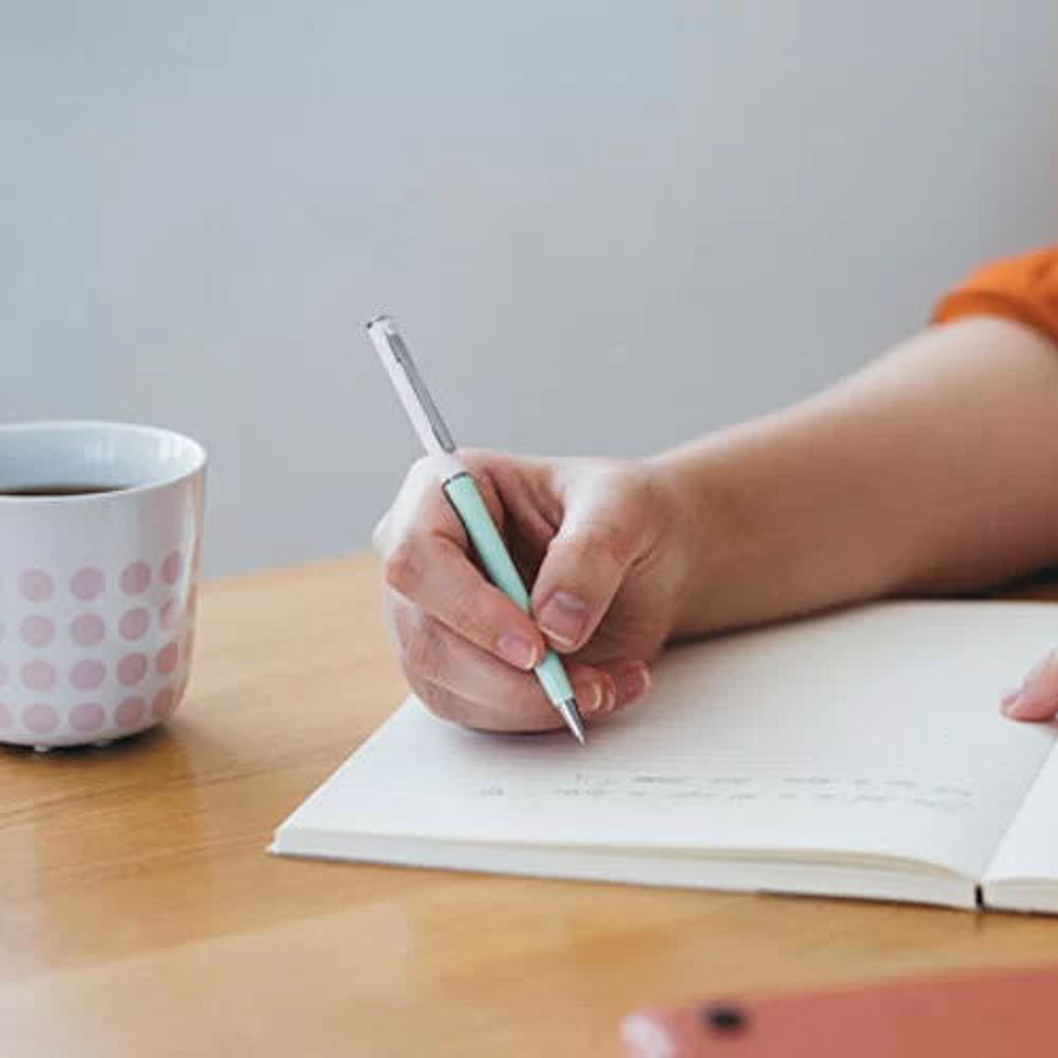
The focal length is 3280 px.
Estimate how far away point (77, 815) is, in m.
0.893
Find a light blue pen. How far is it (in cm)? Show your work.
Pixel: (466, 498)
Edge pixels: (377, 320), (585, 739)
Size in pixels = √((585 - 377)² + (739 - 320)²) = 468 px
True size ≈ 13.2 cm
Depth = focal length · true size / size in pixels = 3280 · 13.2 / 468 = 92.5 cm
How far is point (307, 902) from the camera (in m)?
0.840
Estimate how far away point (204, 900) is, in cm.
84.1
